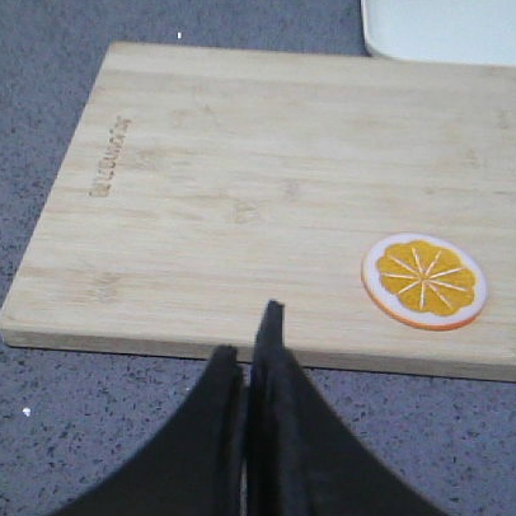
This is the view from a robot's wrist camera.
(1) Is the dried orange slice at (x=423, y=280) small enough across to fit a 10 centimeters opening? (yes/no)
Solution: Yes
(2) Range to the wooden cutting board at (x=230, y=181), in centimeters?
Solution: 34.6 centimeters
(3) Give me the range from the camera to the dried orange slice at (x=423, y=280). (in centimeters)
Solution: 29.7 centimeters
